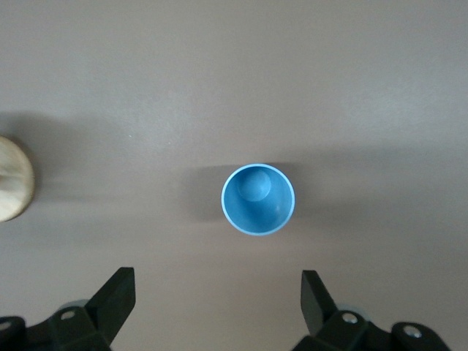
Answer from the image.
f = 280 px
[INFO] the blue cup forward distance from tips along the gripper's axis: 24.9 centimetres
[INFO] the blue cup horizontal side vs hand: Right
